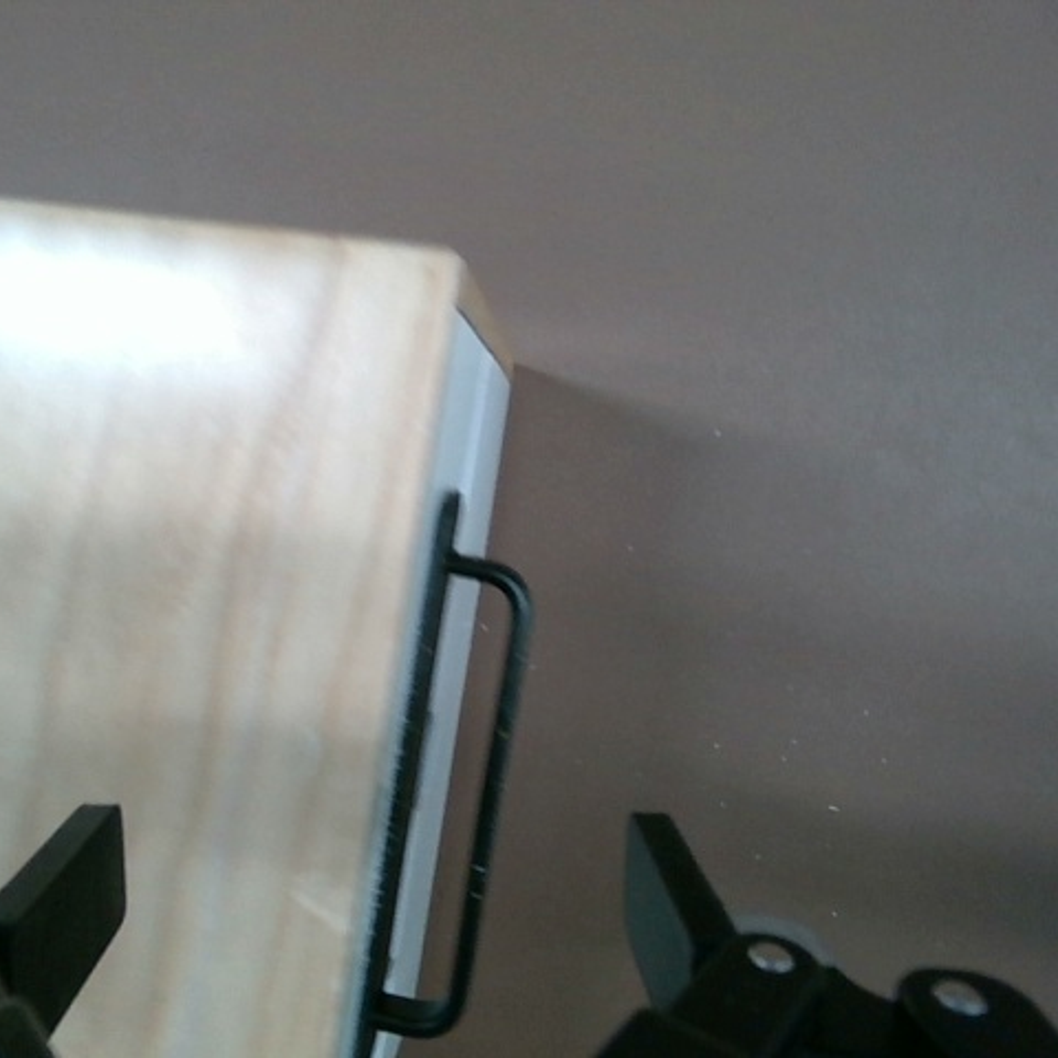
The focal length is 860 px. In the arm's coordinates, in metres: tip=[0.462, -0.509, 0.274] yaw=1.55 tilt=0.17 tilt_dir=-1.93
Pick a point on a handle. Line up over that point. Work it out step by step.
Handle: pixel (490, 774)
Spot straight below the gripper: (498, 640)
Gap right in the picture ≈ 0.009 m
Gap up in the picture ≈ -0.024 m
Picture right, in the arm's axes = (cos(yaw), sin(yaw)) = (cos(1.55), sin(1.55)) = (0.021, 1.000)
Picture up, in the arm's axes = (-sin(yaw), cos(yaw)) = (-1.000, 0.021)
Move = gap right × picture right + gap up × picture up = 0.009 × (0.021, 1.000) + (-0.024) × (-1.000, 0.021) = (0.024, 0.008) m
Goal = tip + move = (0.462, -0.509) + (0.024, 0.008) = (0.486, -0.501) m
Distance to move = √(0.024² + 0.008²) = 0.025 m
Lined up before the move (within 0.02 m)? 0.025 ≥ 0.02, so no
